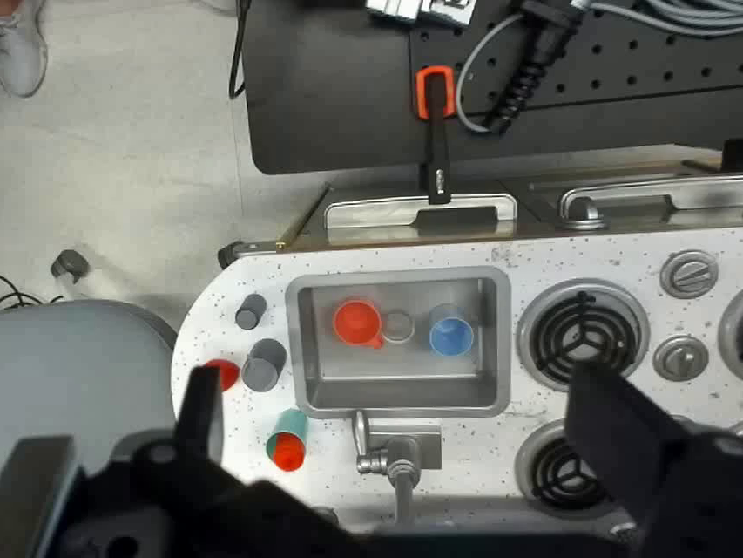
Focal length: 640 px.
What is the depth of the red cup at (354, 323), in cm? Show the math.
Real size ≈ 6.2 cm
Edge pixels: (333, 323), (381, 323)
Apparent size = 381 - 333 = 48 px
Distance = focal length · real size / apparent size = 640 · 6.2 / 48 = 82.7 cm
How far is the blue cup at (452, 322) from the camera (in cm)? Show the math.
Real size ≈ 6.3 cm
Edge pixels: (452, 304), (452, 356)
Apparent size = 356 - 304 = 52 px
Distance = focal length · real size / apparent size = 640 · 6.3 / 52 = 77.5 cm
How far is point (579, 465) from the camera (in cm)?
74.3
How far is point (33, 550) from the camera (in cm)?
9.4
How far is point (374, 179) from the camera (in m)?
1.325
